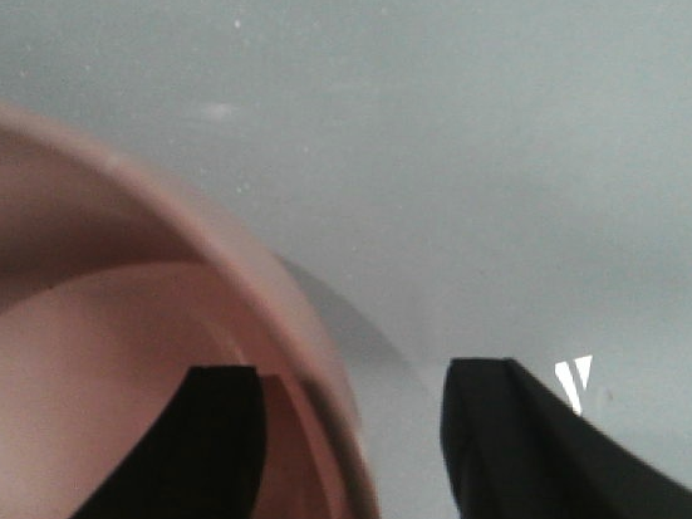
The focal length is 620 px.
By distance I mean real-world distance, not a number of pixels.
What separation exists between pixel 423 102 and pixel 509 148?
0.02 m

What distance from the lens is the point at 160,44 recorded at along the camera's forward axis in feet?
0.41

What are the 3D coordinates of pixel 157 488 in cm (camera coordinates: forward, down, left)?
(7.9, 2.9, 2.4)

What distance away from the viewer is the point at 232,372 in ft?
0.34

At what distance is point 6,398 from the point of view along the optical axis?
0.485 ft

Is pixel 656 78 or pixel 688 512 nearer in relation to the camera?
pixel 688 512

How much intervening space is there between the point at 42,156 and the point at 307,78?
0.181 feet

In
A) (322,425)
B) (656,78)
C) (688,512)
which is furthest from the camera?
(322,425)

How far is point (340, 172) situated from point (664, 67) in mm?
64

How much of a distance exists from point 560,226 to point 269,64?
67 mm

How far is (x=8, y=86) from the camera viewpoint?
0.429 ft

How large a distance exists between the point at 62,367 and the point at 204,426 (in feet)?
0.25

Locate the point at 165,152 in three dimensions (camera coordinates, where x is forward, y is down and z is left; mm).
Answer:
(130, -23, 38)

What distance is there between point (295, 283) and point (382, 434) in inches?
1.53

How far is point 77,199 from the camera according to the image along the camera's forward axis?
12.9cm

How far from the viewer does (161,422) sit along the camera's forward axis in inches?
3.65

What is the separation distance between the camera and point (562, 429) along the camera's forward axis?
0.267ft

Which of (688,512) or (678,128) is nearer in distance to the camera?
(688,512)

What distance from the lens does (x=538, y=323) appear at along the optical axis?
0.13 meters

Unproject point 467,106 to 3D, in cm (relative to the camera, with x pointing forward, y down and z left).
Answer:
(12.1, -3.0, -2.4)

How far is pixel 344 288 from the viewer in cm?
13.3

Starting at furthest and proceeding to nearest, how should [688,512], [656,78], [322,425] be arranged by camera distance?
[322,425], [656,78], [688,512]
